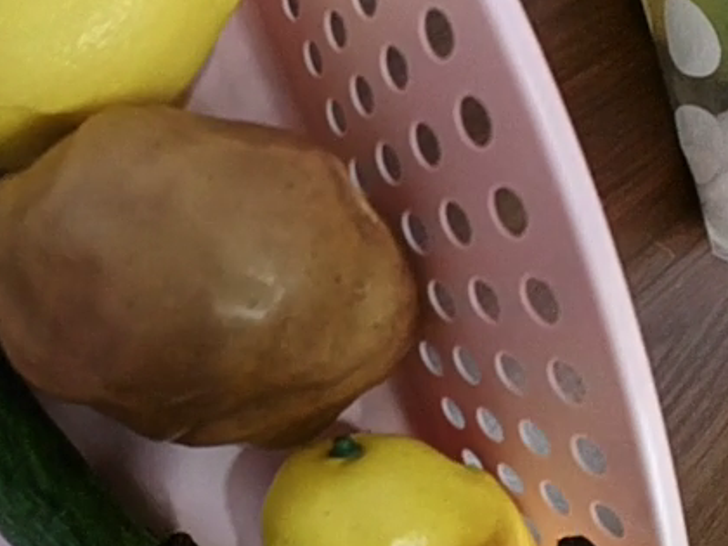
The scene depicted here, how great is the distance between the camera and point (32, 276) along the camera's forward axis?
76mm

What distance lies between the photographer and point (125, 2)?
8.0 centimetres

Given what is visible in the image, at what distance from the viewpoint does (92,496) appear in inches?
4.15

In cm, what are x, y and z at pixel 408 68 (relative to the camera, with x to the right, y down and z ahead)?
(0.7, -3.5, 9.5)

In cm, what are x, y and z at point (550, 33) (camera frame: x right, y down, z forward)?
(6.2, -8.0, 17.7)

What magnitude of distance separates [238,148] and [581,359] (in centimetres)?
6.3

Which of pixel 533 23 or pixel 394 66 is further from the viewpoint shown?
pixel 533 23

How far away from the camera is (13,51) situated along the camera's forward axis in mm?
75

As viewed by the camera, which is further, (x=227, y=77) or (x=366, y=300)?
(x=227, y=77)

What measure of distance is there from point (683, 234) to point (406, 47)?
0.154 meters

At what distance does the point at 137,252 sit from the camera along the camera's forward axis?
0.077 metres

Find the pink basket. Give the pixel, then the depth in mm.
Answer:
(496, 181), 88 mm

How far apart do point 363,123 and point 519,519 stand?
86 millimetres

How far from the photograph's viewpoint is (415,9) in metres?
0.087

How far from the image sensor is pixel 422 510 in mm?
97

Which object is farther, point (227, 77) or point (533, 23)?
point (533, 23)

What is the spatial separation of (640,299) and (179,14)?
6.65 inches

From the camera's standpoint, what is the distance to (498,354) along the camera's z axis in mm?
107
